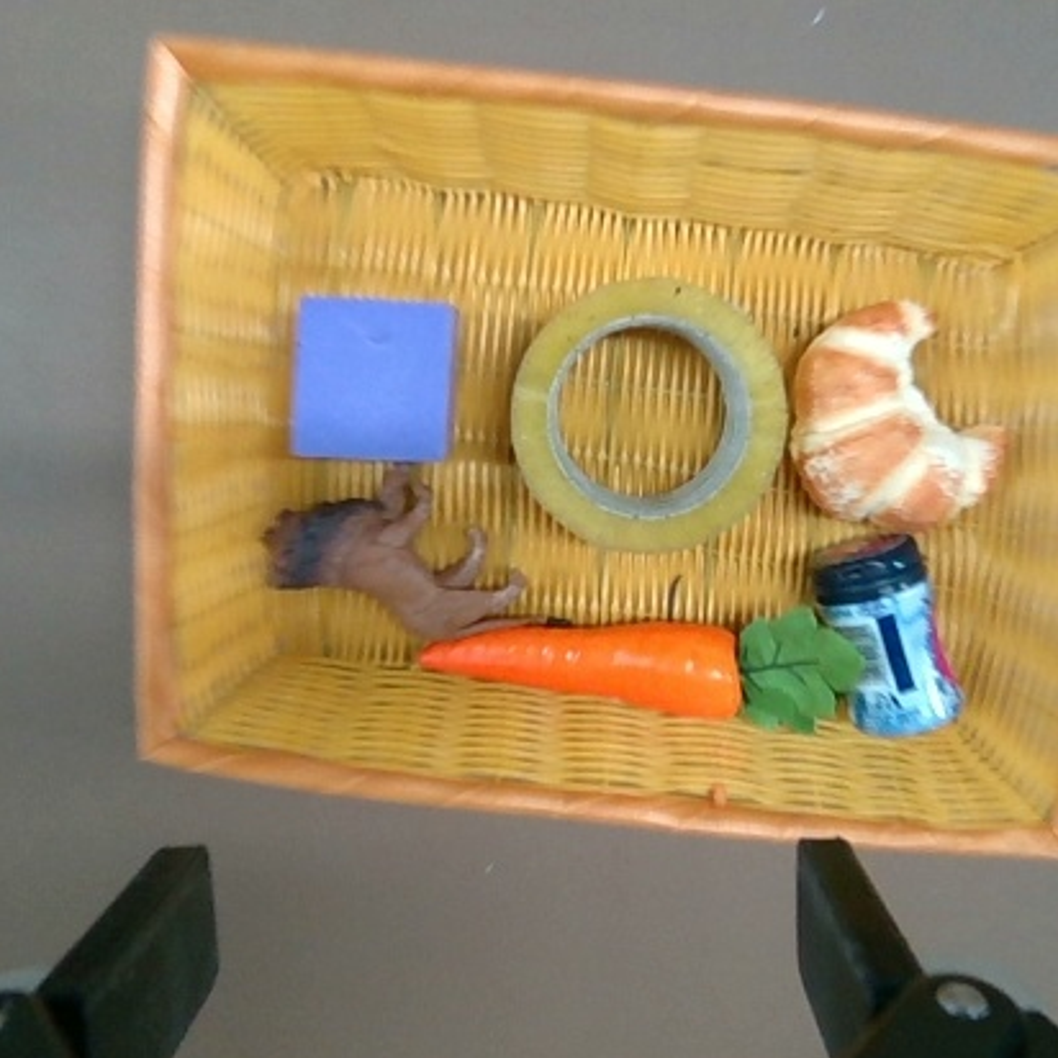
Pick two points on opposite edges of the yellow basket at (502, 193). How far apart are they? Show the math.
Actual span ≈ 28.2 cm
Edges: (594, 818), (670, 90)
Apparent span = √((670 - 594)² + (818 - 90)²) = 732 px
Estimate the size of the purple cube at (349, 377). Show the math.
Actual span ≈ 6.2 cm
Edges: (292, 375), (454, 383)
Apparent span = √((454 - 292)² + (383 - 375)²) = 162 px
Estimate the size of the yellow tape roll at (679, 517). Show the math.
Actual span ≈ 11.1 cm
Edges: (512, 414), (787, 414)
Apparent span = 787 - 512 = 275 px
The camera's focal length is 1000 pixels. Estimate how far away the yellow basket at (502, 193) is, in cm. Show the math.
Distance from the camera = focal length × actual span / apparent span = 1000 × 28.2 / 732 = 38.5 cm
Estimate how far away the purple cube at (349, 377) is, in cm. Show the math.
Distance from the camera = focal length × actual span / apparent span = 1000 × 6.2 / 162 = 38.3 cm
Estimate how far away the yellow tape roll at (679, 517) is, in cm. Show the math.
Distance from the camera = focal length × actual span / apparent span = 1000 × 11.1 / 275 = 40.4 cm
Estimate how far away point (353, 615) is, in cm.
44.7
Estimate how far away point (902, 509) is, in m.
0.409
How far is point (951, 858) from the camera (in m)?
0.468
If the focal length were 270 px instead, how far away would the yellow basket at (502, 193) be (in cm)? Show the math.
Distance from the camera = focal length × actual span / apparent span = 270 × 28.2 / 732 = 10.4 cm
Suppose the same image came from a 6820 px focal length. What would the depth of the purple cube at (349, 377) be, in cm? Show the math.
Distance from the camera = focal length × actual span / apparent span = 6820 × 6.2 / 162 = 261.0 cm
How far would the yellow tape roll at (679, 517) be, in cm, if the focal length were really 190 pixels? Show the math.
Distance from the camera = focal length × actual span / apparent span = 190 × 11.1 / 275 = 7.7 cm
